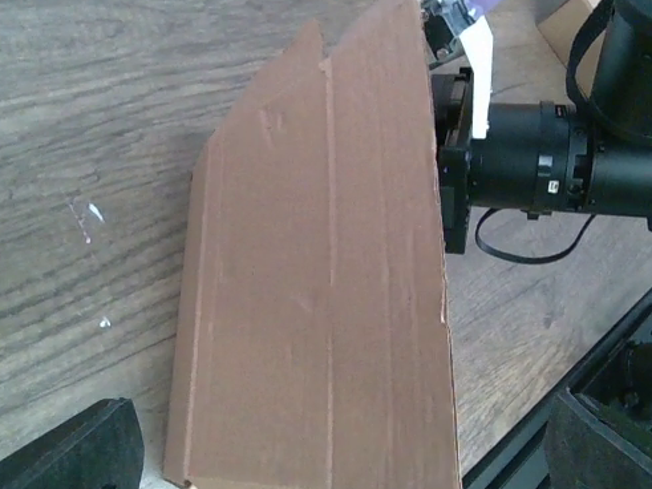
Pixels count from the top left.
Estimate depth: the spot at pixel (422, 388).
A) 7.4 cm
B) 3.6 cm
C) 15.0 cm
C
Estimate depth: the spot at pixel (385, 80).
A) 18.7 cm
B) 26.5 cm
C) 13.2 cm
A
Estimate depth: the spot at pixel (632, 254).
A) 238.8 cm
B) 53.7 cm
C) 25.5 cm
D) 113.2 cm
B
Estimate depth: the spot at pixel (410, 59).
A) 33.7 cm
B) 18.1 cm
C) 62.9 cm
B
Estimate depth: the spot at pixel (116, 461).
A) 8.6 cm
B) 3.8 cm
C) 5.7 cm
A
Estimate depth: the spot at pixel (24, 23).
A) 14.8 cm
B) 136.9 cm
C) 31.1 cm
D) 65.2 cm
C
